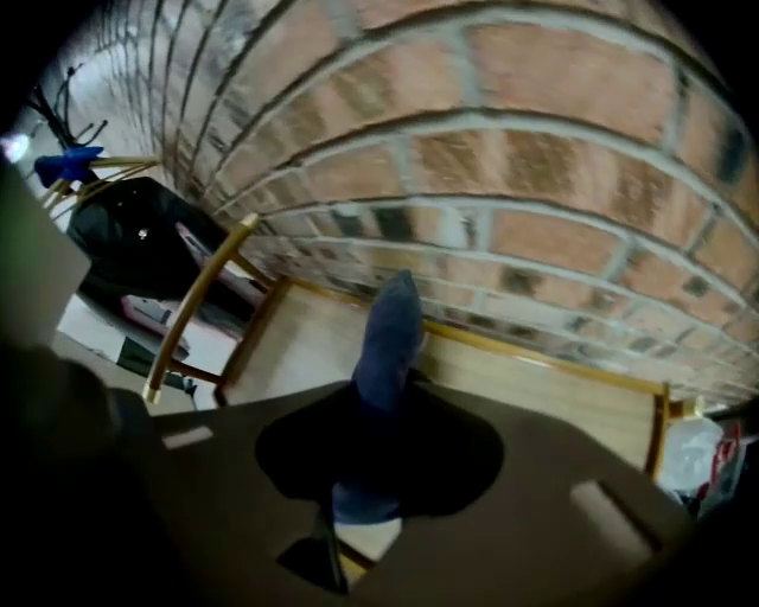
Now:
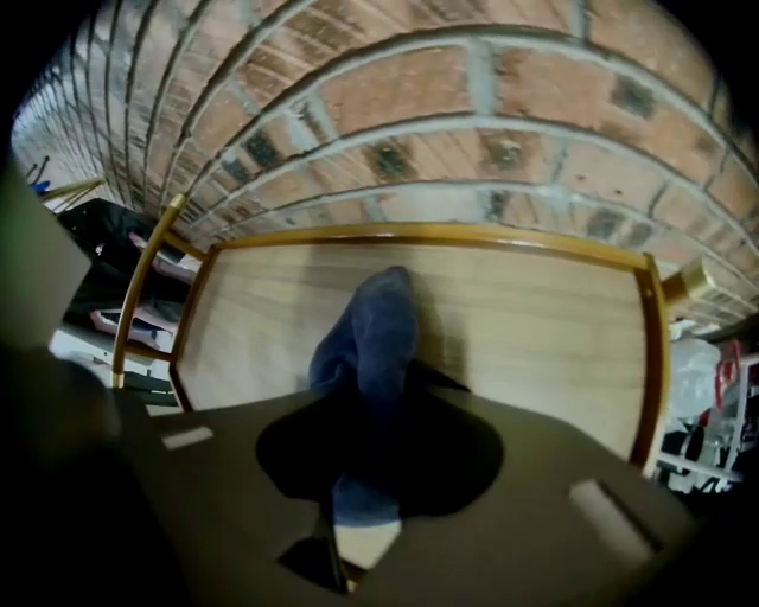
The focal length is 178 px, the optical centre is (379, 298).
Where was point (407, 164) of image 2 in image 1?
[531, 287]
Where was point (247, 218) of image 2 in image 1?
[328, 259]
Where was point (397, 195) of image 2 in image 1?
[505, 298]
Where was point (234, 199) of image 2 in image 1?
[324, 242]
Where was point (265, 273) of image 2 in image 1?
hidden
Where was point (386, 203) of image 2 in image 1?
[493, 300]
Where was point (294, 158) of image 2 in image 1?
[430, 245]
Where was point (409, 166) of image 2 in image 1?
[532, 289]
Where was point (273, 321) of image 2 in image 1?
hidden
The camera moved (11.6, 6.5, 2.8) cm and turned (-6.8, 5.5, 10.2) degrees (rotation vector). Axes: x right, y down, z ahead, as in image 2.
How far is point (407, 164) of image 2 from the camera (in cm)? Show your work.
Match in image 1: (531, 287)
Lens distortion: too large to triangulate
Estimated depth ~ 14.1 cm
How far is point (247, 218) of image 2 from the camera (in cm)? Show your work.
Match in image 1: (328, 259)
Lens distortion: too large to triangulate
Estimated depth ~ 28.9 cm
